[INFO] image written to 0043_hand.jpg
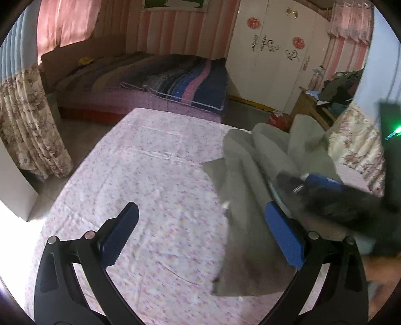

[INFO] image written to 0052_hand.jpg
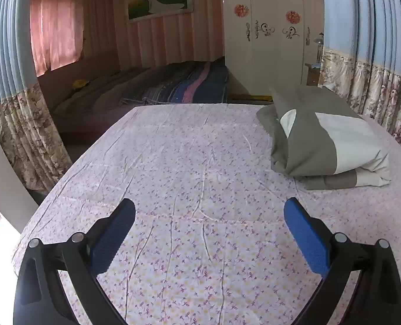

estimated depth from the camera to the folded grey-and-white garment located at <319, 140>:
25.9 centimetres
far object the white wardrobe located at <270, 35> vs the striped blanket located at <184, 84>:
the white wardrobe
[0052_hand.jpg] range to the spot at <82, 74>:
220.4 centimetres
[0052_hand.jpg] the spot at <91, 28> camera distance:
213.8 centimetres
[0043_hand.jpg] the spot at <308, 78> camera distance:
185.0 centimetres
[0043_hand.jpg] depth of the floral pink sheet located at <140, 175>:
27.9 centimetres
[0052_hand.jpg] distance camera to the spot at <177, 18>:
243.0 centimetres
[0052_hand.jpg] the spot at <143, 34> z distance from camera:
265.8 centimetres
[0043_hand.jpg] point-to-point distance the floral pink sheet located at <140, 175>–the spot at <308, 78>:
286.0 centimetres
